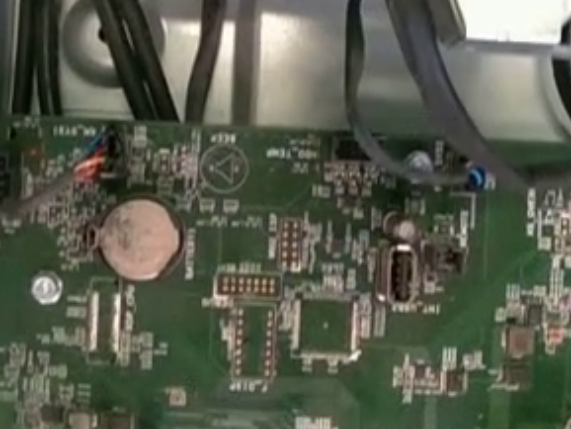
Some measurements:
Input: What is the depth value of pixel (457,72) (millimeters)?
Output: About 219 mm.
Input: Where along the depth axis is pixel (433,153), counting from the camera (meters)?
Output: Looks like 0.206 m.
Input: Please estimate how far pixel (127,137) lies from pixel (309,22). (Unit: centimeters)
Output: Roughly 6.0 cm.
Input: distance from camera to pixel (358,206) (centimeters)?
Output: It's about 20.5 cm away.
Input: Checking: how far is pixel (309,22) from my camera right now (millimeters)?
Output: It's about 216 mm away.
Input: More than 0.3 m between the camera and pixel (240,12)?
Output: no
